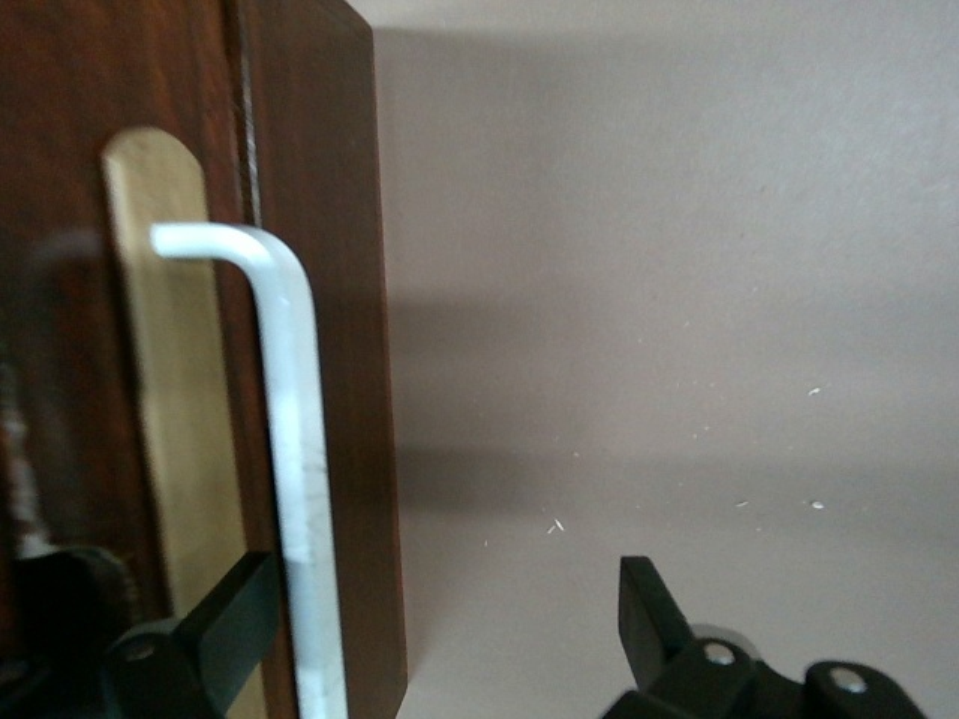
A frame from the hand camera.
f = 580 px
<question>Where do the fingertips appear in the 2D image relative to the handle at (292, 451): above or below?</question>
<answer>Below.</answer>
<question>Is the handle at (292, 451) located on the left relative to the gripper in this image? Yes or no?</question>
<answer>Yes.</answer>
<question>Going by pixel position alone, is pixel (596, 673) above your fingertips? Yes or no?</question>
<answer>No.</answer>
